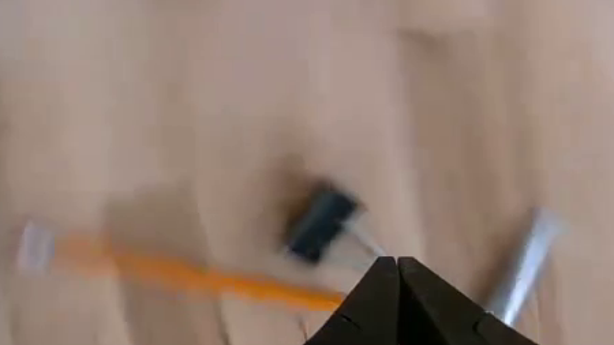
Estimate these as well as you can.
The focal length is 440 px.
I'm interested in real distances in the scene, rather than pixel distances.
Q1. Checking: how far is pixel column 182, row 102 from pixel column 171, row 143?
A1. 1.7 cm

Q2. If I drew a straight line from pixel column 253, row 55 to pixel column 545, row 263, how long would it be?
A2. 14.9 cm

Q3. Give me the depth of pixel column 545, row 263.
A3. 17.5 cm

